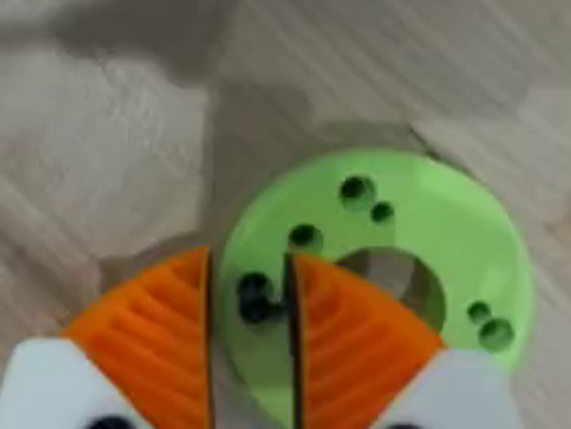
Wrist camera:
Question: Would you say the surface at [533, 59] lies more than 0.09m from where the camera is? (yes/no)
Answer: Yes.

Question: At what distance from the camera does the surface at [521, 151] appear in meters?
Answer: 0.221m.

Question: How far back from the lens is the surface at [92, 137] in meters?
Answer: 0.208m.

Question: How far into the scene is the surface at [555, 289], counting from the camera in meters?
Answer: 0.231m.

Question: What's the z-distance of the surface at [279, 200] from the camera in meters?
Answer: 0.197m.

